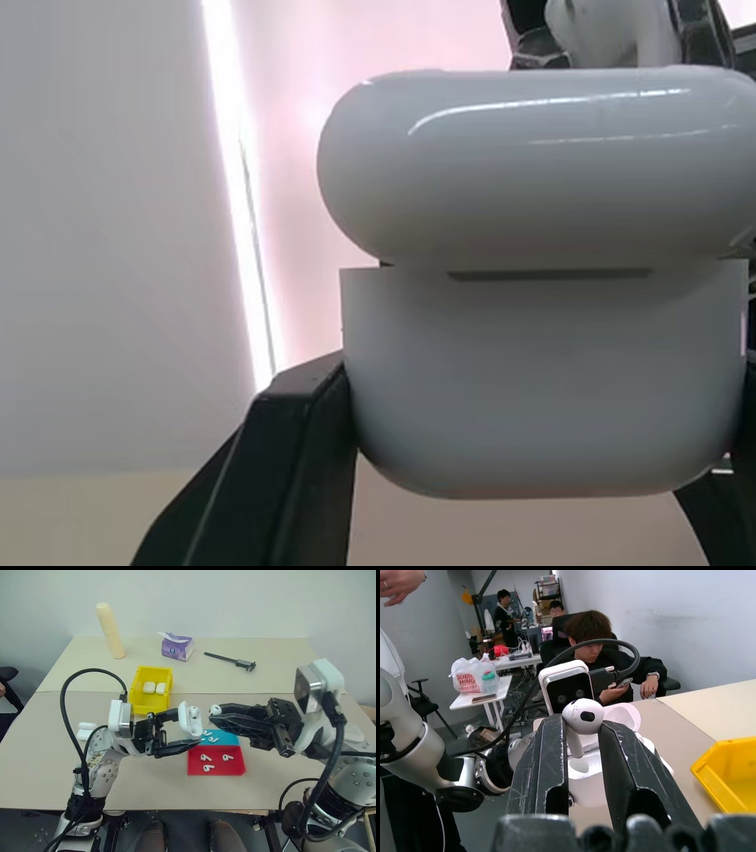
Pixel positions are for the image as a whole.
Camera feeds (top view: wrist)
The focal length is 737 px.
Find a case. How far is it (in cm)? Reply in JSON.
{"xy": [547, 392], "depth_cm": 8.8}
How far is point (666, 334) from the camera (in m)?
0.085
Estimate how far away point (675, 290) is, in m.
0.085
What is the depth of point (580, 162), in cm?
7.1
